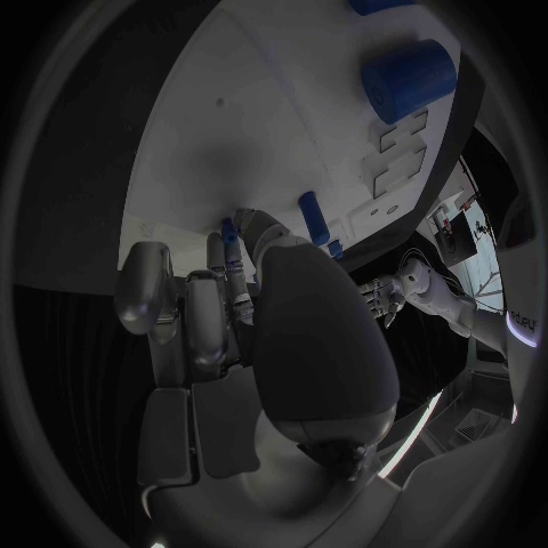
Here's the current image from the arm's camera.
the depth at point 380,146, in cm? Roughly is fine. 9 cm.
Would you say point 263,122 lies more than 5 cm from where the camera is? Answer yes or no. Yes.
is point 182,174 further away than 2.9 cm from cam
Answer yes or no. Yes.
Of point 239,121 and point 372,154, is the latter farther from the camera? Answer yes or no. Yes.
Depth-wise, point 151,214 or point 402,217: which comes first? Point 151,214.
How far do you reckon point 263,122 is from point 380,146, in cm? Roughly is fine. 10 cm.
